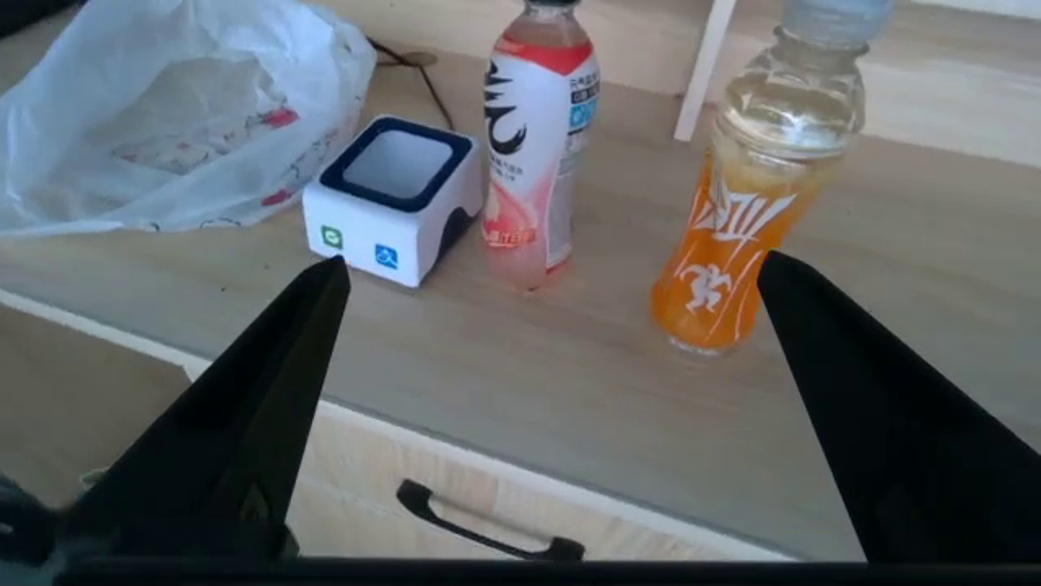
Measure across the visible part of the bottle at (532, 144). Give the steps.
Actual size ≈ 5.7 cm
Endpoints: (488, 144), (583, 145)
Size in pixels = sqrt((583 - 488)^2 + (145 - 144)^2) = 95 px
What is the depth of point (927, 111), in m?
0.546
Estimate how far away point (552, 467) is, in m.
0.308
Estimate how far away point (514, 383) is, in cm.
34.5
